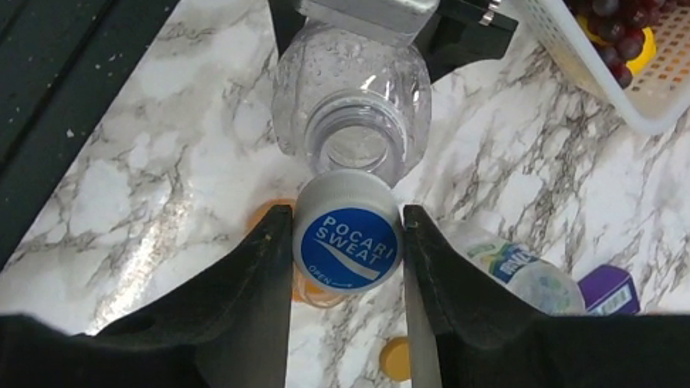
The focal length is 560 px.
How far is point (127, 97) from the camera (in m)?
0.406
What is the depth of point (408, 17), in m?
0.163
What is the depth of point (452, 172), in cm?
52.4
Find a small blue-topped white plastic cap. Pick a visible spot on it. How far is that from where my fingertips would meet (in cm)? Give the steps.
Where the fingertips would meet: pixel (350, 219), depth ≈ 14.9 cm
Small blue-topped white plastic cap: pixel (348, 230), depth ≈ 13.8 cm
Ahead = object depth - fingertip depth = 13.8 - 14.9 = -1.1 cm
Right of the fingertips ≈ 0.0 cm
Down from the fingertips ≈ 0.2 cm
Distance = √(ahead² + right² + down²) = √((-1.1)² + 0.0² + 0.2²) = 1.1 cm
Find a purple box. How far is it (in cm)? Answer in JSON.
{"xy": [611, 294], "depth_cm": 57.5}
